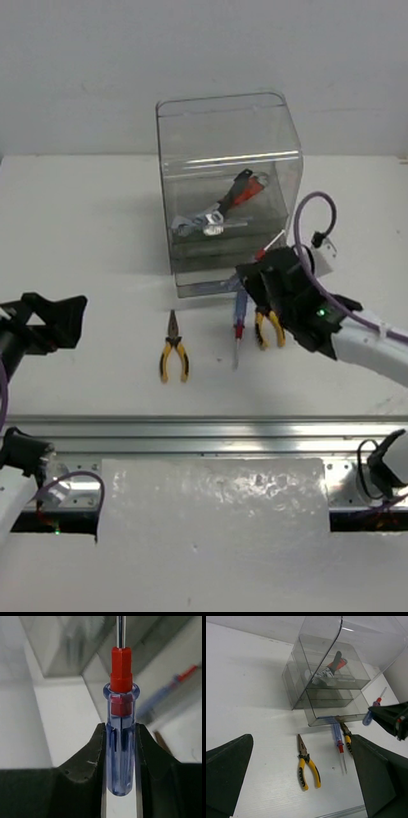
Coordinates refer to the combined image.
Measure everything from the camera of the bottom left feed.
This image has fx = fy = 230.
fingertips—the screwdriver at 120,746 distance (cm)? 1.5cm away.
